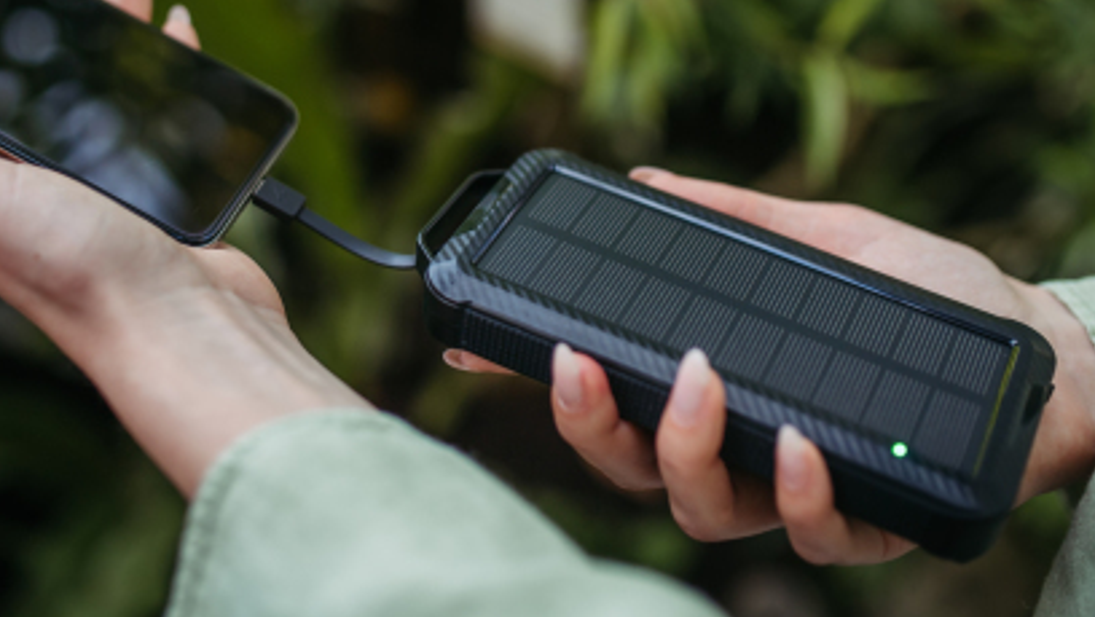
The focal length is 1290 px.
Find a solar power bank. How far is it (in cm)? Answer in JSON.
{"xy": [758, 328], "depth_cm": 30.5}
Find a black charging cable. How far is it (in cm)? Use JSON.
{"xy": [323, 226], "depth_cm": 35.3}
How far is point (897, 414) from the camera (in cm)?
28.5
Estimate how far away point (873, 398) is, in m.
0.29
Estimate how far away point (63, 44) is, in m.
0.38
